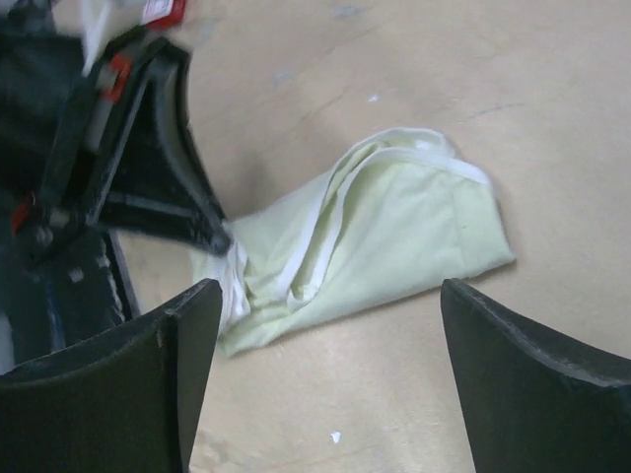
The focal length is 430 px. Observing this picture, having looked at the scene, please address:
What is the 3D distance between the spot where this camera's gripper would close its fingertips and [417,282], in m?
0.10

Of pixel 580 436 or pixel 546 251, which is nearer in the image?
pixel 580 436

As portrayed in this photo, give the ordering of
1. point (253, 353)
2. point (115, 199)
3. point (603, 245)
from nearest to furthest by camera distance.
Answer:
point (603, 245)
point (115, 199)
point (253, 353)

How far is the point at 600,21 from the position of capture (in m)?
0.23

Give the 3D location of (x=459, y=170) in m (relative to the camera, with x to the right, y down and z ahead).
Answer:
(0.084, -0.038, 0.245)

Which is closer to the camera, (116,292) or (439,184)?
(439,184)

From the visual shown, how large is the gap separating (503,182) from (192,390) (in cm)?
19.2

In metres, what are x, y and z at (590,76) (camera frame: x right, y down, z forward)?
(0.151, -0.088, 0.228)

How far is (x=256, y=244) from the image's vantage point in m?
0.29

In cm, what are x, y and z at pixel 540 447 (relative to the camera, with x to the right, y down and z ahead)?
(4.2, 3.9, 7.6)

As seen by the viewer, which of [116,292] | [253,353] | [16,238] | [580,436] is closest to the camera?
[580,436]

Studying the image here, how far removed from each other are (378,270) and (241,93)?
0.616 feet

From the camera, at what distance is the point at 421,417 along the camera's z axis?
21.6 centimetres

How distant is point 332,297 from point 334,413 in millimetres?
65

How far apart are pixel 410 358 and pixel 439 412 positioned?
30mm

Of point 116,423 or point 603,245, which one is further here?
point 603,245

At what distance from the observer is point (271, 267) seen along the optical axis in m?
0.28

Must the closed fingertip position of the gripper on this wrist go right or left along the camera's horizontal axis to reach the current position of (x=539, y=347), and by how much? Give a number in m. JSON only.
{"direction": "right", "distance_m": 0.039}

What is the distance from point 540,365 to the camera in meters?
0.07

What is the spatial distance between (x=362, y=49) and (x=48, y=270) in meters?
0.31

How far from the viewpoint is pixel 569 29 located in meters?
0.24

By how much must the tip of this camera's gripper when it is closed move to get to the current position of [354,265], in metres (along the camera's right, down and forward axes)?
(0.018, 0.000, 0.107)

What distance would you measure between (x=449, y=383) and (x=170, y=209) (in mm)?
184

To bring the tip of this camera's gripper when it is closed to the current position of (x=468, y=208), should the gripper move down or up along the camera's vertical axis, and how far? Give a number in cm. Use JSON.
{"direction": "up", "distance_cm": 3.3}

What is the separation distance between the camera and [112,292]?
335mm

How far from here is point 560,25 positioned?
0.24 meters

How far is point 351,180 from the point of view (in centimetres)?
27.5
